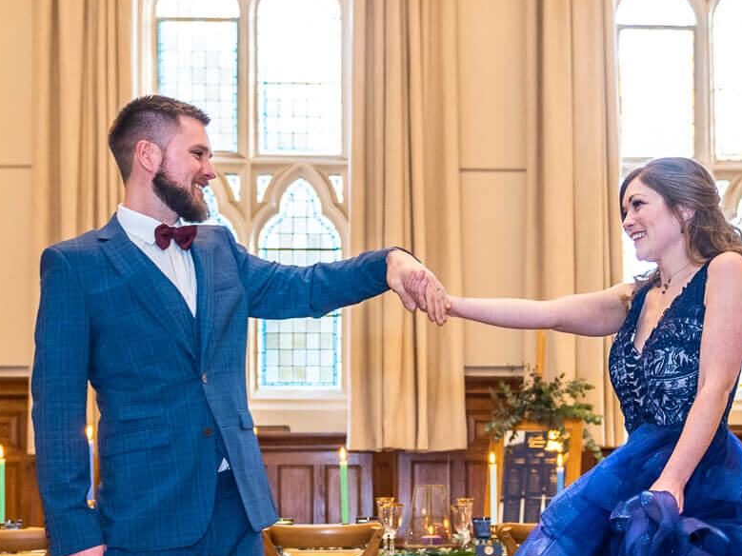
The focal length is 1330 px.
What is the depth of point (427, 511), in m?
5.516
